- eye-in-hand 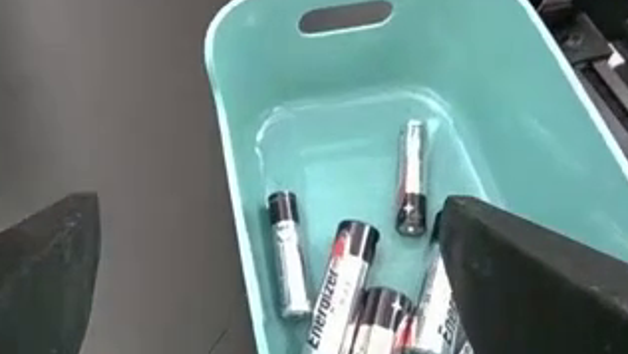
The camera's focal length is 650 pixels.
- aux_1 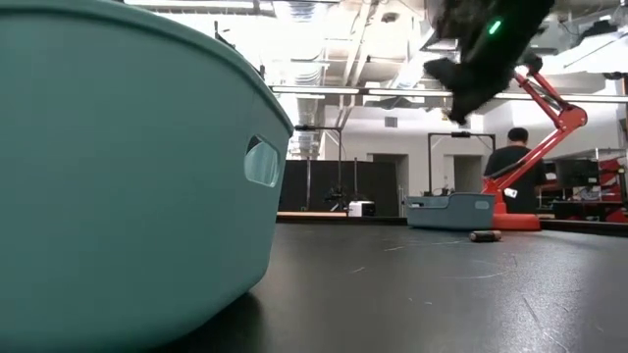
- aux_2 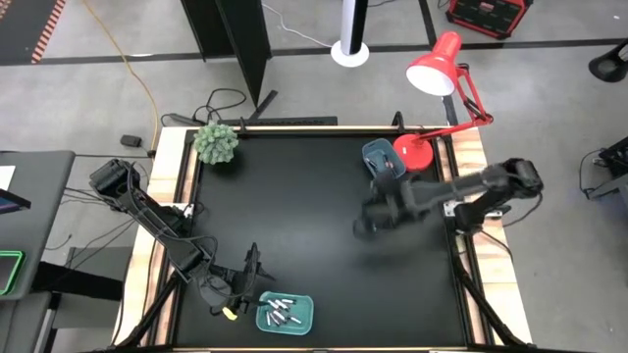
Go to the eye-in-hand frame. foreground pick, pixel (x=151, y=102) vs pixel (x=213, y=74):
pixel (x=213, y=74)
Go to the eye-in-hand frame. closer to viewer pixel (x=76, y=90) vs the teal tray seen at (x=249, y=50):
the teal tray seen at (x=249, y=50)
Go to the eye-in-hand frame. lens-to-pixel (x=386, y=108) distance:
261 mm
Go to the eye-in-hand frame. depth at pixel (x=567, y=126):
205 mm
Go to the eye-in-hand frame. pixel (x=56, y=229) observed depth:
85 mm
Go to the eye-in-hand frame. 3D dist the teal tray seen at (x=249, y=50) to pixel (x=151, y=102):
61 mm
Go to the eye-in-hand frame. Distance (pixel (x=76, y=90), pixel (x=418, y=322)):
166 mm
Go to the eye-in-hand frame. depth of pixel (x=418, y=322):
213 mm
